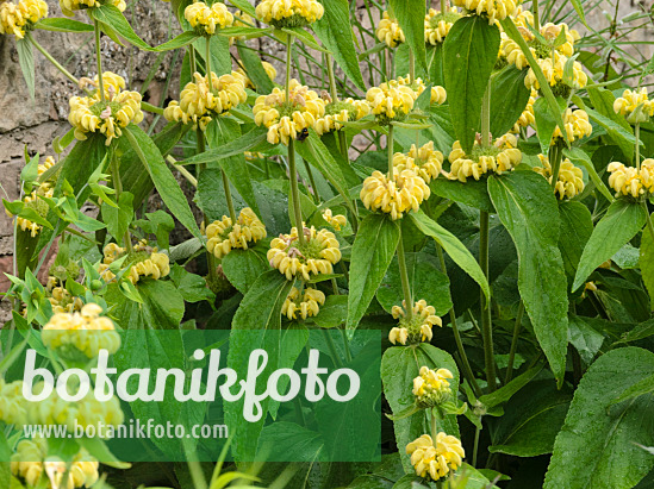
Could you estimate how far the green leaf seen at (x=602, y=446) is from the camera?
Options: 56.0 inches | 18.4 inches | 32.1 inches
56.0 inches
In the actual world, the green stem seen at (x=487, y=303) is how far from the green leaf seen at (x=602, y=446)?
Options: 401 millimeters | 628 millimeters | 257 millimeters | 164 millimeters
164 millimeters
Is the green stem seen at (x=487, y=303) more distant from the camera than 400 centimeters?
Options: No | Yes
No
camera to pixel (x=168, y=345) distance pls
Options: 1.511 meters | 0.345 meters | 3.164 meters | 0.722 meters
1.511 meters
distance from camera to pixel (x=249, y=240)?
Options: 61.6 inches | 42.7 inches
61.6 inches
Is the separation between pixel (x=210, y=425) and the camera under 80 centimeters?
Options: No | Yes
No
